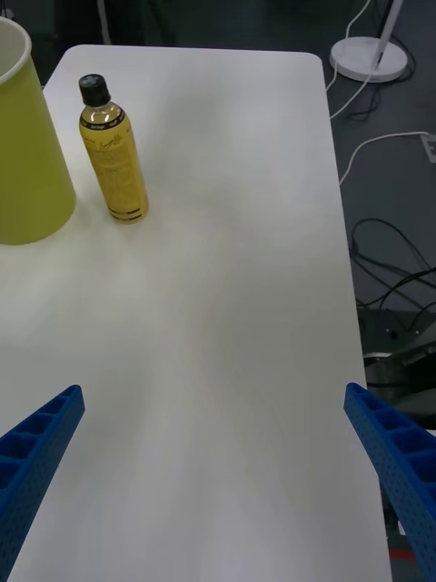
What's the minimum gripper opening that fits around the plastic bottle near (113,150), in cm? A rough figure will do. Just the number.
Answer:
6
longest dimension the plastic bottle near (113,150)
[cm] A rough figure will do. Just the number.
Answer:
20
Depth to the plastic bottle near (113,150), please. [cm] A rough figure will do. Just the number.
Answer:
44
